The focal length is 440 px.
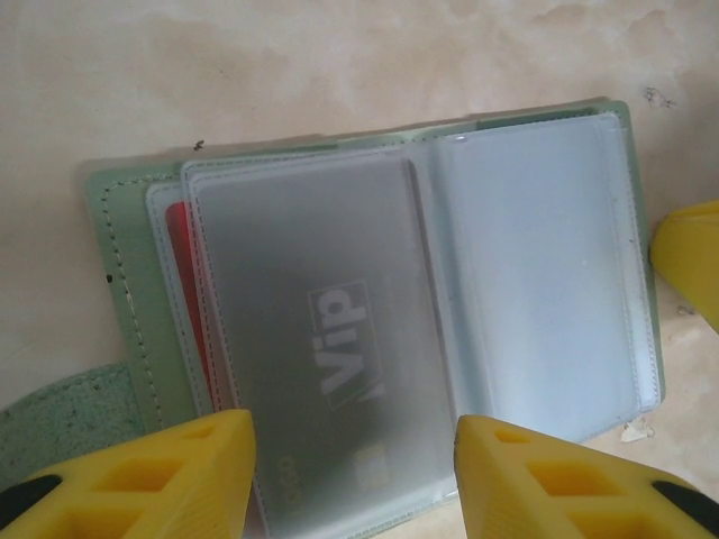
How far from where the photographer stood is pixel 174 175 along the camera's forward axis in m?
0.100

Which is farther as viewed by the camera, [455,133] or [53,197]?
[455,133]

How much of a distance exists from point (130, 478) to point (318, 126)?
87mm

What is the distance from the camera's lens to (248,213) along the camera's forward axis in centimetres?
10.2

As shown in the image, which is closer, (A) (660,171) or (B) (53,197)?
(B) (53,197)

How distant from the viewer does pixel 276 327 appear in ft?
0.341

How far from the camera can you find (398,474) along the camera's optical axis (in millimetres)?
116

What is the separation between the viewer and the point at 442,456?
120mm

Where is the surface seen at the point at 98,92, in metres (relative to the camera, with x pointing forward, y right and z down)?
(0.096, -0.056, -0.040)

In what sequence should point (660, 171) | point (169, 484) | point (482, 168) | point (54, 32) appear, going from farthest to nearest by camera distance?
point (660, 171) → point (482, 168) → point (54, 32) → point (169, 484)

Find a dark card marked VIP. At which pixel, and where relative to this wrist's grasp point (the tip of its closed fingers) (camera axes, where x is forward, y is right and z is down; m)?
(326, 337), offset (0.014, -0.007, -0.019)

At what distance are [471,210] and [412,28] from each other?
0.174 ft

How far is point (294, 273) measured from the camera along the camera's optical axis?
0.105m

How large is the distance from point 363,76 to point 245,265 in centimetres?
5.9

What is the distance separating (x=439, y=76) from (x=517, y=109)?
0.028 m

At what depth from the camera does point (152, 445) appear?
0.244ft

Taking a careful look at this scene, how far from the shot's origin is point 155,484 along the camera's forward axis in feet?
0.238

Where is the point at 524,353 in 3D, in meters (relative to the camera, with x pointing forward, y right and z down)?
(0.127, 0.050, 0.023)
